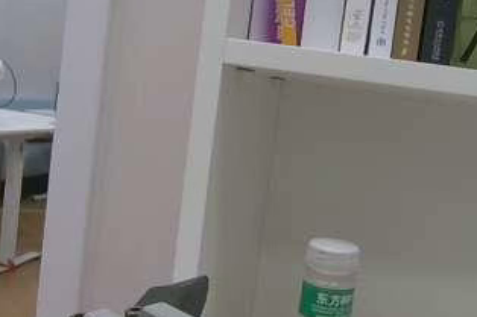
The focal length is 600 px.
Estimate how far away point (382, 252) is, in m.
0.654
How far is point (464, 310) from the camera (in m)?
0.648
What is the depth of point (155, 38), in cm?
67.9
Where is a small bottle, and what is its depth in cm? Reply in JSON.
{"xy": [331, 257], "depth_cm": 44.1}
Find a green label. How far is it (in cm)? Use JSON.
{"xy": [324, 305], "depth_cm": 44.0}
